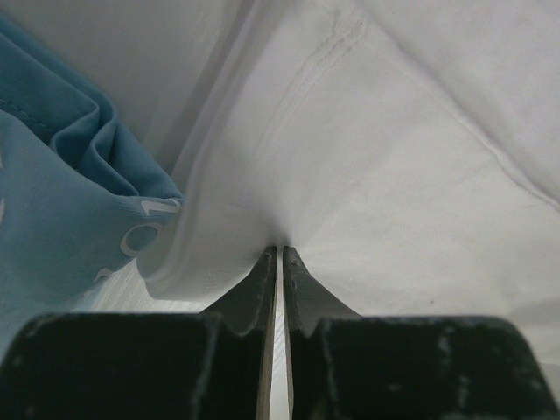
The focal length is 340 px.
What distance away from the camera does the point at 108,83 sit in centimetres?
10.0

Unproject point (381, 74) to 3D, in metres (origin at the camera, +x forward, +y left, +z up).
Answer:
(0.123, -0.035, 0.050)

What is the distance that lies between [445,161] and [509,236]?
7.5 centimetres

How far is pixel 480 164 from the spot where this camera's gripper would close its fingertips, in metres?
0.099

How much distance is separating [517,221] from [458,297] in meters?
0.056

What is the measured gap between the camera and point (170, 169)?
0.391 feet

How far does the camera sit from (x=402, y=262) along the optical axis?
0.176 m

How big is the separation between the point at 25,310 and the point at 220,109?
3.07 inches

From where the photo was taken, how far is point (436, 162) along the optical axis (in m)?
0.146

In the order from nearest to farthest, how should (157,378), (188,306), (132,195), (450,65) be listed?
(157,378) < (132,195) < (450,65) < (188,306)

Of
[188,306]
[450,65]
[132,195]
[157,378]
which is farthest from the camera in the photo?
[188,306]

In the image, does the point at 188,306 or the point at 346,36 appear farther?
the point at 188,306

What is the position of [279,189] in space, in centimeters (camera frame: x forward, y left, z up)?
(13.9, 0.1, 0.9)

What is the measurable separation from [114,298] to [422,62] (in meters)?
0.148

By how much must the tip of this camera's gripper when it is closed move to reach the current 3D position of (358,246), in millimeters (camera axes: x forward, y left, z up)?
(14, -38, 2)

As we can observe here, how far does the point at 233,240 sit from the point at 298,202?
3.2 centimetres

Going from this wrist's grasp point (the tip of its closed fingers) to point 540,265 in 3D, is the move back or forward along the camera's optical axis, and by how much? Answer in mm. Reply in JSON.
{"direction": "forward", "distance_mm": 59}

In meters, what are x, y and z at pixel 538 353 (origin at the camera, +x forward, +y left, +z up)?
(0.278, -0.210, -0.115)

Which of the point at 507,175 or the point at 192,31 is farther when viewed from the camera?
the point at 507,175

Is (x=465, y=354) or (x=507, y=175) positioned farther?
(x=507, y=175)

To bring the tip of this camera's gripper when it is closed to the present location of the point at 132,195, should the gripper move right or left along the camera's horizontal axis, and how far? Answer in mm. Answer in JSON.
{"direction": "left", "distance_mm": 41}

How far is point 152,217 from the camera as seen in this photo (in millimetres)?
87

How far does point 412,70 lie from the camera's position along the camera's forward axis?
122mm

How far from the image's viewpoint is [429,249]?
0.574 ft

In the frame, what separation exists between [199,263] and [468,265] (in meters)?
0.146

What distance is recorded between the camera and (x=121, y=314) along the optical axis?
0.035 meters

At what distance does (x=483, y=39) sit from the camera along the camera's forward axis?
12.1 cm
